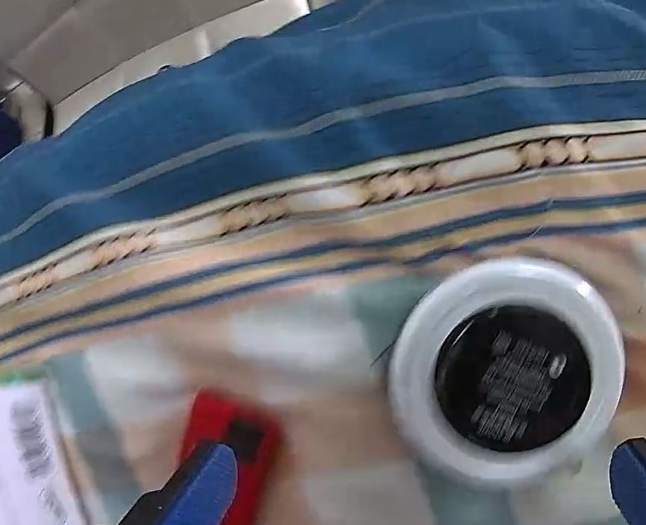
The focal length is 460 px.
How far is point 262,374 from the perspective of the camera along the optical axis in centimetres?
14.0

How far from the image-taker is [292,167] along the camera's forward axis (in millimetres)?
136

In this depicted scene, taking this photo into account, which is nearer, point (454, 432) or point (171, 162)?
point (454, 432)

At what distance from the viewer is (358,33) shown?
0.137m

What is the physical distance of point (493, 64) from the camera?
0.402 feet

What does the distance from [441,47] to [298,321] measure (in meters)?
0.095

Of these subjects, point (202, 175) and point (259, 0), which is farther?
point (259, 0)

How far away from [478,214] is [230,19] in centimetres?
49.5

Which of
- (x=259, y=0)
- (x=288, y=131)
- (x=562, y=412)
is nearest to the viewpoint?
(x=562, y=412)

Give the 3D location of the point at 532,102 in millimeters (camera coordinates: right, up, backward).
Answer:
(60, 49, -119)

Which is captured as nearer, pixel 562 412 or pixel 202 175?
pixel 562 412

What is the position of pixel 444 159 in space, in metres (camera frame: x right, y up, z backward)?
(0.034, 0.030, -0.126)

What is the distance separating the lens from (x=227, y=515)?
0.134m

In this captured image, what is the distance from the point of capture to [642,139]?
0.110 m

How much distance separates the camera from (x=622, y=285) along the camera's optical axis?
114 mm

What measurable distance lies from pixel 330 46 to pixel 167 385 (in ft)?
0.407

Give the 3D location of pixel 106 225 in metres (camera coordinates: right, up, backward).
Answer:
(-0.079, 0.015, -0.151)

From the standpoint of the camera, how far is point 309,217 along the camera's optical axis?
5.31 inches

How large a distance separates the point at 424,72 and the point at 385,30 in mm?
23

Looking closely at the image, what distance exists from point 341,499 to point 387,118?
12.0cm

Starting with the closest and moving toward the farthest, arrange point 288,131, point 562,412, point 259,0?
point 562,412 → point 288,131 → point 259,0

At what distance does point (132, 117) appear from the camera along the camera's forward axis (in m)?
0.154

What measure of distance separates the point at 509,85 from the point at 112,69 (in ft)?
1.861
